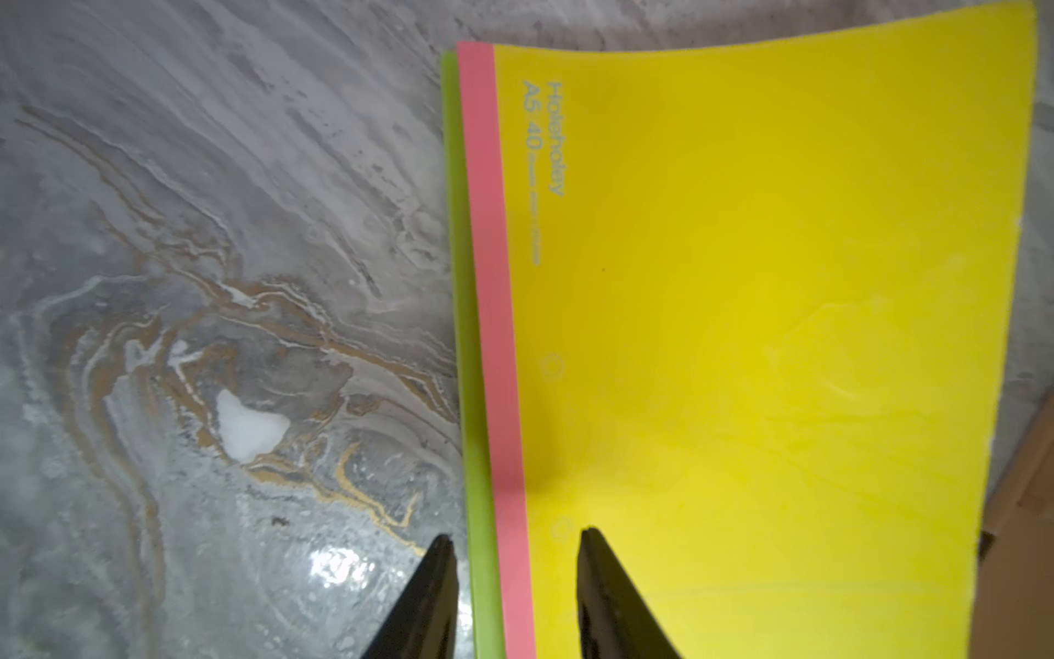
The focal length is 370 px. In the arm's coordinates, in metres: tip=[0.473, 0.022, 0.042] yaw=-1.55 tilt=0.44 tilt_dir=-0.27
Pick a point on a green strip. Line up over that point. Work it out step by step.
Green strip: at (485, 582)
Going straight down, the gripper lands at: (510, 513)
Error right in the picture ≈ -0.007 m
Error up in the picture ≈ -0.022 m
Picture right, in the arm's axes = (cos(yaw), sin(yaw)) = (cos(-1.55), sin(-1.55)) = (0.021, -1.000)
Picture up, in the arm's axes = (-sin(yaw), cos(yaw)) = (1.000, 0.021)
Move = error right × picture right + error up × picture up = -0.007 × (0.021, -1.000) + (-0.022) × (1.000, 0.021) = (-0.022, 0.007) m
Target = tip + move = (0.473, 0.022) + (-0.022, 0.007) = (0.451, 0.029) m
Length of the move = √((-0.022)² + 0.007²) = 0.023 m
Already lined up (within 0.02 m)? 0.023 ≥ 0.02, so no
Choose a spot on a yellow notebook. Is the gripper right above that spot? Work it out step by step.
Yellow notebook: at (744, 216)
Going straight down, the gripper lands at: (510, 513)
Error right in the picture ≈ 0.070 m
Error up in the picture ≈ 0.084 m
Picture right, in the arm's axes = (cos(yaw), sin(yaw)) = (cos(-1.55), sin(-1.55)) = (0.021, -1.000)
Picture up, in the arm's axes = (-sin(yaw), cos(yaw)) = (1.000, 0.021)
Move = error right × picture right + error up × picture up = 0.070 × (0.021, -1.000) + 0.084 × (1.000, 0.021) = (0.085, -0.068) m
Target = tip + move = (0.473, 0.022) + (0.085, -0.068) = (0.558, -0.046) m
Length of the move = √(0.085² + (-0.068)²) = 0.109 m
Lined up (within 0.02 m)? 0.109 ≥ 0.02, so no
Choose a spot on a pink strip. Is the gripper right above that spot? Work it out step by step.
Pink strip: at (474, 53)
Going straight down, the gripper lands at: (510, 513)
Error right in the picture ≈ -0.009 m
Error up in the picture ≈ 0.121 m
Picture right, in the arm's axes = (cos(yaw), sin(yaw)) = (cos(-1.55), sin(-1.55)) = (0.021, -1.000)
Picture up, in the arm's axes = (-sin(yaw), cos(yaw)) = (1.000, 0.021)
Move = error right × picture right + error up × picture up = -0.009 × (0.021, -1.000) + 0.121 × (1.000, 0.021) = (0.121, 0.012) m
Target = tip + move = (0.473, 0.022) + (0.121, 0.012) = (0.594, 0.034) m
Length of the move = √(0.121² + 0.012²) = 0.122 m
Lined up (within 0.02 m)? 0.122 ≥ 0.02, so no
